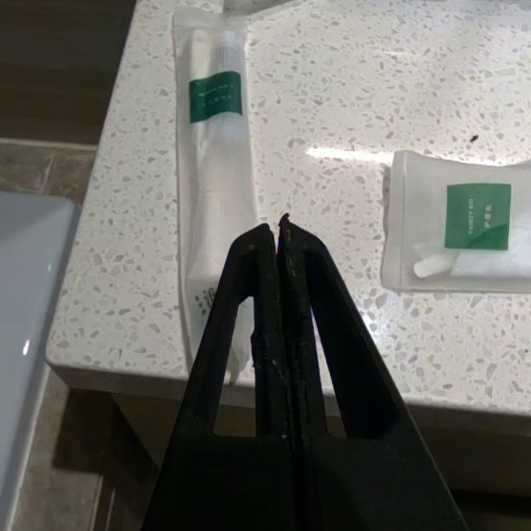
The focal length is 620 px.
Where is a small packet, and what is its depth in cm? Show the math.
Position in the image: (485, 223)
Edge pixels: (489, 291), (491, 166)
Apparent span = √((491 - 489)² + (291 - 166)²) = 125 px
Actual span ≈ 5.4 cm
Depth = focal length × actual span / apparent span = 620 × 5.4 / 125 = 26.8 cm
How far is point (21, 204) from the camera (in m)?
0.57
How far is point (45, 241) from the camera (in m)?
0.55
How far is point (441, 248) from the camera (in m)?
0.27
